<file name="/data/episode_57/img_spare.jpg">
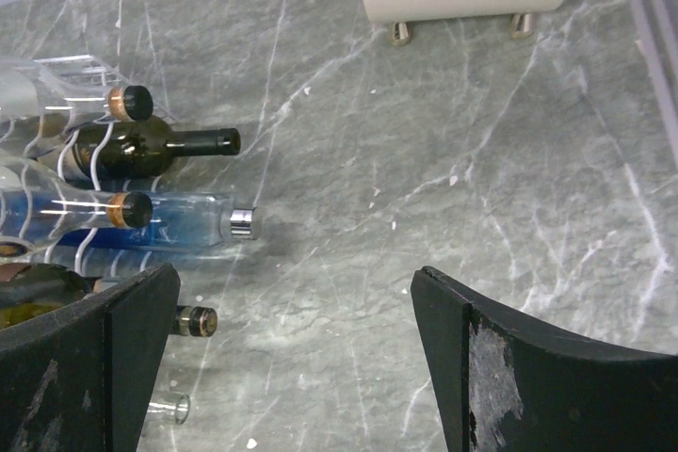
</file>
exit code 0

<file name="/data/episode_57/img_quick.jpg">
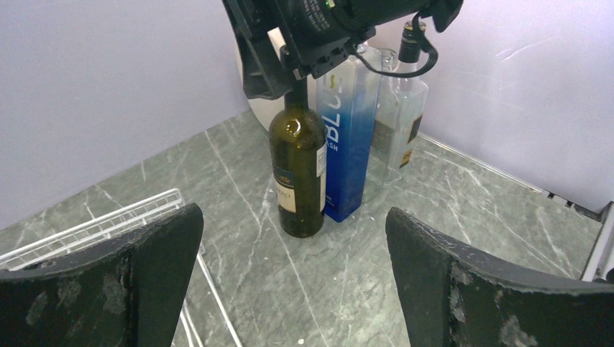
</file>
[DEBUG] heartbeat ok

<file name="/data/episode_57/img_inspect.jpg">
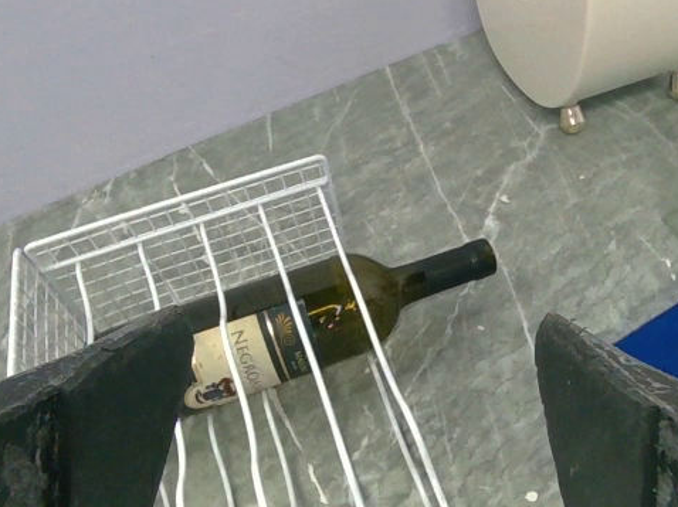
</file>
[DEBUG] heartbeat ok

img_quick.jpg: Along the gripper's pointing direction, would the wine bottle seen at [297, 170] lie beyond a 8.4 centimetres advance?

yes

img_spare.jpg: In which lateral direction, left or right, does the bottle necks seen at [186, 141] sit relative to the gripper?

left

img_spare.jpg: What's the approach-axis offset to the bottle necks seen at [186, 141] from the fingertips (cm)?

about 26.6 centimetres

